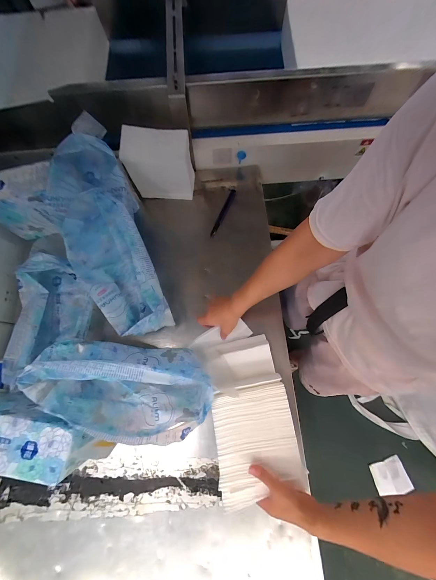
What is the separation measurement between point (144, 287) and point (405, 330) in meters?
0.46

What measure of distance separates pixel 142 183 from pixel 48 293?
1.256 feet

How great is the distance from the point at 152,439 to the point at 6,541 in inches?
16.26

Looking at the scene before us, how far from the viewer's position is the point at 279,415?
465 millimetres

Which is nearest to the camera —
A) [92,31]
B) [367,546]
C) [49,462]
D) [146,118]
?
[367,546]

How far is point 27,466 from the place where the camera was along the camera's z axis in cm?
39.4

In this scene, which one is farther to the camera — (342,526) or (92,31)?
(92,31)

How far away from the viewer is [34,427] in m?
0.41

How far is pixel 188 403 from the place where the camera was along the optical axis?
1.592ft

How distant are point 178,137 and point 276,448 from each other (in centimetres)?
71.1

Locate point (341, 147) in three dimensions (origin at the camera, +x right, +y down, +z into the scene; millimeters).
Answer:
(383, -442, 724)

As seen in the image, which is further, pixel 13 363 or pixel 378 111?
pixel 378 111

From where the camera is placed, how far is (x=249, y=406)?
47.1 cm

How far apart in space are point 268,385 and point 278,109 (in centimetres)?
71.9

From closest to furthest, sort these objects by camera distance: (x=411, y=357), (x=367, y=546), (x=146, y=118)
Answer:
(x=411, y=357) → (x=367, y=546) → (x=146, y=118)

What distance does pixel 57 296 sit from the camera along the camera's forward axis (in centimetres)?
62.8

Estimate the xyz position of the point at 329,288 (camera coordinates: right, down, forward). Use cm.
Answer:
(22.3, -0.3, 46.8)

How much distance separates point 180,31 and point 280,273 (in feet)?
1.76

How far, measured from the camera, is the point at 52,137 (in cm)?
61.7

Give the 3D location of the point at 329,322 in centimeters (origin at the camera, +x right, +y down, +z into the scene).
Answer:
(23.1, 6.8, 48.2)

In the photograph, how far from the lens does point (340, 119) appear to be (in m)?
0.69

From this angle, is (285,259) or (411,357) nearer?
(411,357)

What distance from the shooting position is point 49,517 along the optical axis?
502 mm
